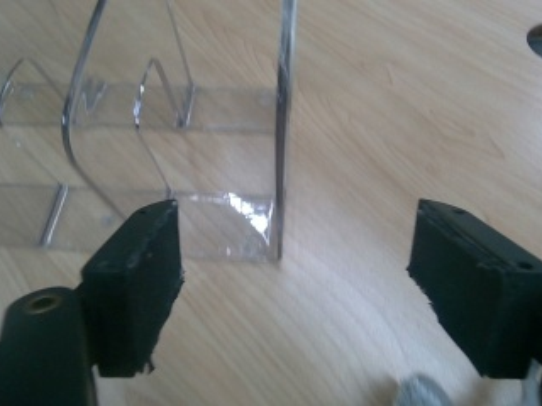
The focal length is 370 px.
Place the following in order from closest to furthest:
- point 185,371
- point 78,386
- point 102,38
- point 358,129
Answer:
point 78,386
point 185,371
point 358,129
point 102,38

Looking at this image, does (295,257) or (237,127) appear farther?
(237,127)

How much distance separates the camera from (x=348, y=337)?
213 millimetres

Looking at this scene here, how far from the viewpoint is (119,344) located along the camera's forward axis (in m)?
0.068

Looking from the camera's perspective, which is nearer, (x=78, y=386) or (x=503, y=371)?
(x=78, y=386)

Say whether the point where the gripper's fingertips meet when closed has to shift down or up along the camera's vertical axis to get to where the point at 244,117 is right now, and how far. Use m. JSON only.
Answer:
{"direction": "up", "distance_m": 0.073}

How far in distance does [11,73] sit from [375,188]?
0.317m

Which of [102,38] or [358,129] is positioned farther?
[102,38]

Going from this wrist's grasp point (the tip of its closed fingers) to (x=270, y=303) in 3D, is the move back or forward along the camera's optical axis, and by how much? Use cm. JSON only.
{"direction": "forward", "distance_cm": 11.0}

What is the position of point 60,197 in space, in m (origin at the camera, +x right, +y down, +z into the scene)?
(-0.150, -0.004, 0.259)

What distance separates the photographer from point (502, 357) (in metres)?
0.070

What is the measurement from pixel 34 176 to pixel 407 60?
30.7 cm

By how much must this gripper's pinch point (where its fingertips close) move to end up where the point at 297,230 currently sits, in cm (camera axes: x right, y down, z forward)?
(1.0, 1.2, 13.0)

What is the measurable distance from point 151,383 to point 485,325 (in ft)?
0.620

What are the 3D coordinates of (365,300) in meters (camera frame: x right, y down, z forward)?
(0.057, 0.059, 0.222)

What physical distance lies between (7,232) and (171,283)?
223 millimetres

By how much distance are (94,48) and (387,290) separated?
315 millimetres

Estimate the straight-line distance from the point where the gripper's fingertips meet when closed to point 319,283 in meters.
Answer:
0.125

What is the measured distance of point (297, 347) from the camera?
0.694ft

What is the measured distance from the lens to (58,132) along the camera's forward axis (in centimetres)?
28.4

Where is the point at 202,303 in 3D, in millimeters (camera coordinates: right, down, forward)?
(-42, 62, 224)

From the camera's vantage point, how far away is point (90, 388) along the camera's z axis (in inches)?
1.94

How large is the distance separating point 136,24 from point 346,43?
0.192 m

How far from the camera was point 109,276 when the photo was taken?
65 mm

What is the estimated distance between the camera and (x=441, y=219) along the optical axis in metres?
0.089

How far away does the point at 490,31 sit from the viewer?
31.9 centimetres

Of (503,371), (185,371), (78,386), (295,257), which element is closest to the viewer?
(78,386)
